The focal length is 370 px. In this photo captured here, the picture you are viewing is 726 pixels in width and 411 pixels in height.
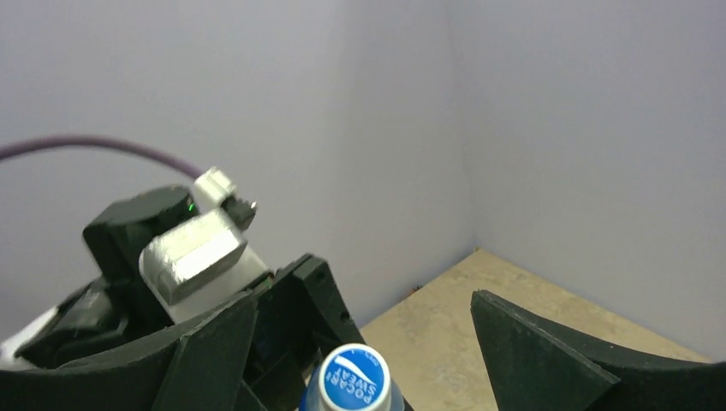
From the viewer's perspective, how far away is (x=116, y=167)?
0.56 m

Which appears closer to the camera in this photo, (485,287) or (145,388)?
(145,388)

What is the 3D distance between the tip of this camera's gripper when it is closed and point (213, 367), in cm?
6.0

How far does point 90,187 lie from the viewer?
1.807ft

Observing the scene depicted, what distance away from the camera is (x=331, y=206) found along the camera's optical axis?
2.527ft

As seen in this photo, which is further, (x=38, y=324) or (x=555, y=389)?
(x=38, y=324)

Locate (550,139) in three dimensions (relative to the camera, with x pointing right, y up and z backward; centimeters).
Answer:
(34.2, 13.2, -70.0)

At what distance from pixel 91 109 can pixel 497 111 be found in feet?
2.34

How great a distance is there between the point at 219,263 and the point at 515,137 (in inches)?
28.01

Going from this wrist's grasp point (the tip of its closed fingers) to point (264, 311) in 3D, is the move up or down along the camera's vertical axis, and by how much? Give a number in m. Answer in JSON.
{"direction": "down", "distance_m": 0.024}

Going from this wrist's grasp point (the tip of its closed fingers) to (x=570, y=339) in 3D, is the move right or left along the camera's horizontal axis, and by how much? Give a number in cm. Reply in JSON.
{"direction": "right", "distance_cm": 4.9}

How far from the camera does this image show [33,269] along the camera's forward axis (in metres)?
0.55

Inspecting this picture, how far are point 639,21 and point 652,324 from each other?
1.707ft

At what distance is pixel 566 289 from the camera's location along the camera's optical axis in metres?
0.81

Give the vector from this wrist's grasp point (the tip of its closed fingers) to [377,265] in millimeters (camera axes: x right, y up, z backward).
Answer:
(22, -96, -732)

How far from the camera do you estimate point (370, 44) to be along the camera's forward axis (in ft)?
2.33

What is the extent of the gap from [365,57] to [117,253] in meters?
0.59

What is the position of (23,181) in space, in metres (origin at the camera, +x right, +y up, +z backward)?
(-0.480, 0.040, -0.509)

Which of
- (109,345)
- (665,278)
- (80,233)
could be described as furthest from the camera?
(665,278)

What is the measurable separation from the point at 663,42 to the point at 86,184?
0.84 meters

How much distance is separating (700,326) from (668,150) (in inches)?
12.07

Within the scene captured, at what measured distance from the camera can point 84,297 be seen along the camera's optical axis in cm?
29.2

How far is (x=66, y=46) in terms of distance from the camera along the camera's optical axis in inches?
19.32

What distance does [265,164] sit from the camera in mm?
677

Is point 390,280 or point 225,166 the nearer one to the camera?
point 225,166

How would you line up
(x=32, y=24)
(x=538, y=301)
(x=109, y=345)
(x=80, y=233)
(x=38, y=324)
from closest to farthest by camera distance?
1. (x=109, y=345)
2. (x=38, y=324)
3. (x=32, y=24)
4. (x=80, y=233)
5. (x=538, y=301)

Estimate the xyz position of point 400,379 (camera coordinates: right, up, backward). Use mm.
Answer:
(60, -332, -723)
